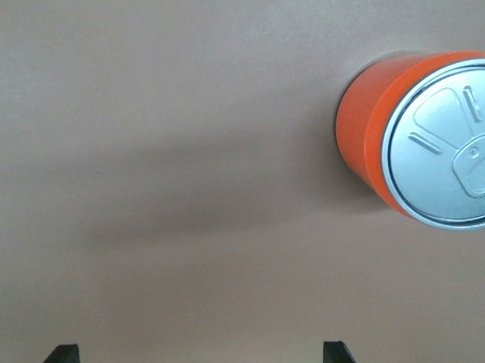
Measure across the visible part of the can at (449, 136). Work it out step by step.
Physical size ≈ 17.0 cm
Edges: (449, 53), (449, 229)
Size in pixels = 229 - 53 = 176 px
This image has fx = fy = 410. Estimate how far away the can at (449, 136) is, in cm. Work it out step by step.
Depth = focal length * physical size / size in pixels = 410 * 17.0 / 176 = 39.6 cm
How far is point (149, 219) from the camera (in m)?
0.658
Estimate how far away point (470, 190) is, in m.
0.399
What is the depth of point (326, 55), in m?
0.564
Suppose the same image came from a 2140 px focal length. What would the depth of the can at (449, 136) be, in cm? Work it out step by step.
Depth = focal length * physical size / size in pixels = 2140 * 17.0 / 176 = 206.7 cm
